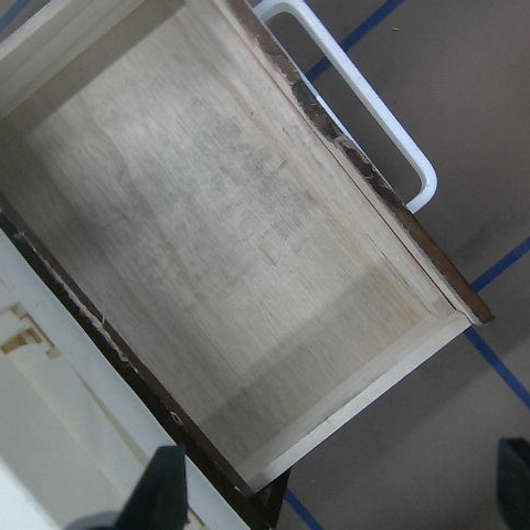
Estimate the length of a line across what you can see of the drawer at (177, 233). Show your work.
True size ≈ 18.7 cm
Opposite edges: (75, 314), (327, 115)
Apparent size = √((327 − 75)² + (314 − 115)²) = 321 px
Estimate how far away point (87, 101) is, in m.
0.365
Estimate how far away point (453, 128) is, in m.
0.454
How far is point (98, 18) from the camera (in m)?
0.343
